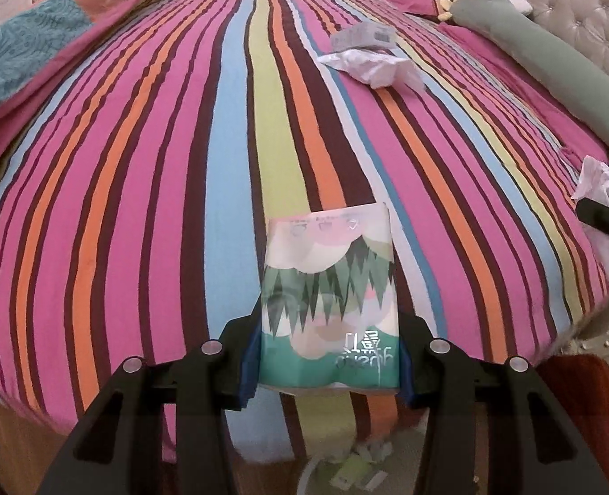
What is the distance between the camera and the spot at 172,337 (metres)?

0.13 metres

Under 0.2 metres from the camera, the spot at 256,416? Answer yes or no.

yes

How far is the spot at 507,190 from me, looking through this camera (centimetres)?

22 centimetres

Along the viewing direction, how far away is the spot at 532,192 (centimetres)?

23 centimetres

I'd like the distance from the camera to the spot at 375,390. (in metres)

0.08 metres

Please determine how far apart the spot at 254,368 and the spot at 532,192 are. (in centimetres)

33 centimetres

